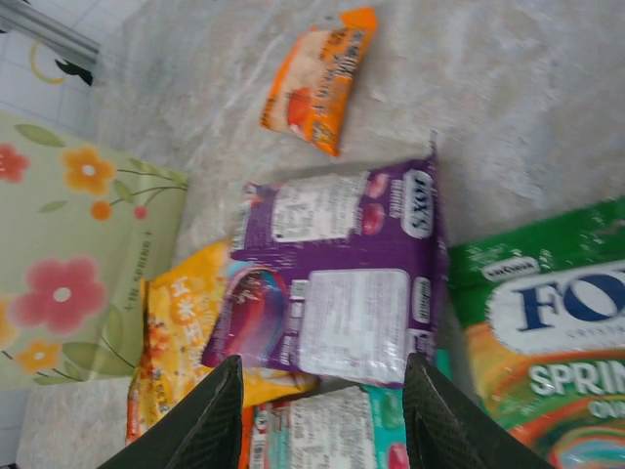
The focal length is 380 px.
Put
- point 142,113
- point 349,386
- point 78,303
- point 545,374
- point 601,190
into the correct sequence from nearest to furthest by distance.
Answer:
point 545,374 → point 601,190 → point 349,386 → point 78,303 → point 142,113

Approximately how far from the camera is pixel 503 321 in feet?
0.54

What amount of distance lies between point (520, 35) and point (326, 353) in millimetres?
199

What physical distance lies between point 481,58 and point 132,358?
376 millimetres

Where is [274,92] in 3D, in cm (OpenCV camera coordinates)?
(-3.1, -10.8, 28.8)

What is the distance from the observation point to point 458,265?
19.1 centimetres

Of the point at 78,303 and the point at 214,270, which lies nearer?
the point at 214,270

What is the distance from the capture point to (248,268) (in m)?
0.25

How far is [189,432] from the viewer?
6.0cm

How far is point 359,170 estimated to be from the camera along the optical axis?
0.836 ft

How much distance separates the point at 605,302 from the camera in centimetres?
13.9

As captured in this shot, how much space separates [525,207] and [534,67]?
0.243ft

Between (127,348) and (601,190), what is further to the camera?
(127,348)

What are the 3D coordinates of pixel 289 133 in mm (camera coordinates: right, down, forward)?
(-20, -75, 281)

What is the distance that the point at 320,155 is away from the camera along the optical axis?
0.920ft

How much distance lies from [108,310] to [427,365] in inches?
12.64

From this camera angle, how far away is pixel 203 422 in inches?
2.56

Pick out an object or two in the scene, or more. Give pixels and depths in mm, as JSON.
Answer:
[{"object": "purple packet", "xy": [337, 283], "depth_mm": 208}]
